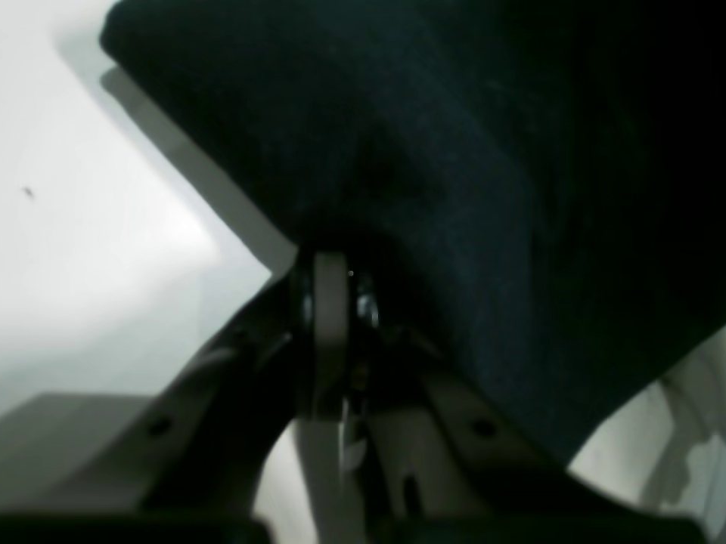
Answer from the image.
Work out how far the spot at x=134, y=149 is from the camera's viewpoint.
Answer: 3.8 inches
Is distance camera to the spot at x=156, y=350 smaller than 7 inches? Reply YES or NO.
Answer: YES
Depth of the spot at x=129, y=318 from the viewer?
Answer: 3.8 inches
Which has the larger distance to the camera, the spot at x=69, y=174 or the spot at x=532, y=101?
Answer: The spot at x=532, y=101
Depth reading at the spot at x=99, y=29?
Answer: 3.7 inches
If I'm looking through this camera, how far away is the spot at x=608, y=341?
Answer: 6.3 inches
